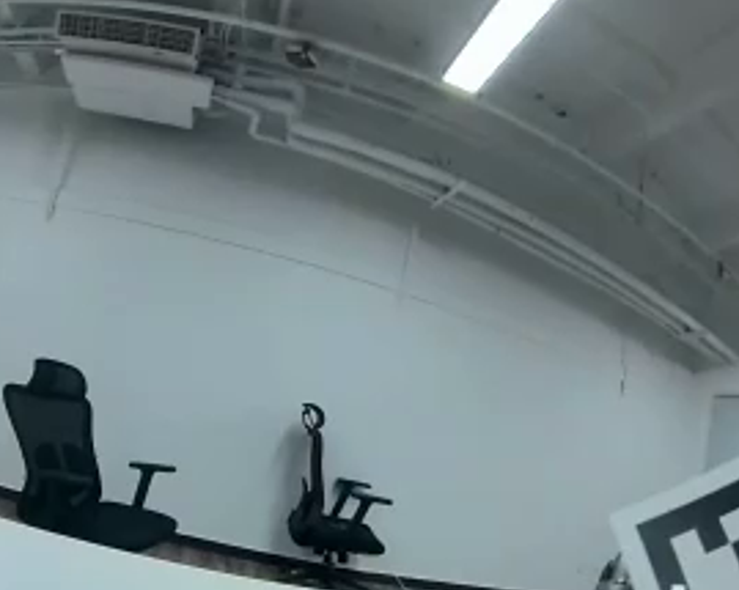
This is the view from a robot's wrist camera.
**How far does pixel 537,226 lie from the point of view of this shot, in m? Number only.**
3.04

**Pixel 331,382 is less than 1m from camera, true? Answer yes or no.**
No.

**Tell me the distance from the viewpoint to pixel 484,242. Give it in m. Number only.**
3.58

